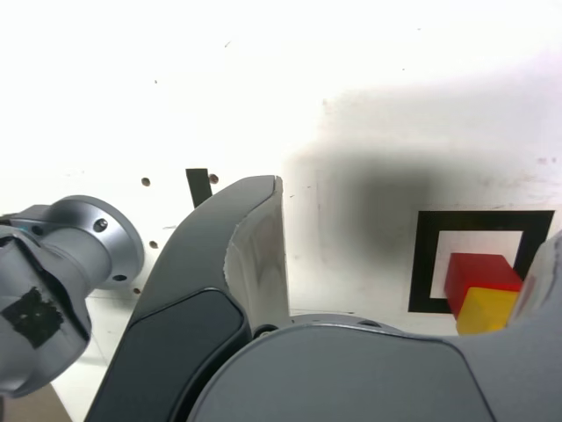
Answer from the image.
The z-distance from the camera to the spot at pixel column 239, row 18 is 23 centimeters.
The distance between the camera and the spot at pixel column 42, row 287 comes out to 25 centimeters.
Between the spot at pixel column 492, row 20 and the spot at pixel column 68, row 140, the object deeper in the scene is the spot at pixel column 68, row 140.
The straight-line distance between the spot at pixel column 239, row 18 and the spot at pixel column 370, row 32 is 9 centimeters.
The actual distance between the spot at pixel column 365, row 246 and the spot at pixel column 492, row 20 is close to 18 centimeters.
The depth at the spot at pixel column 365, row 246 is 30 centimeters.
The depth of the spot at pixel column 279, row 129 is 26 centimeters.
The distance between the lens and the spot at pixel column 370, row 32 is 22 centimeters.
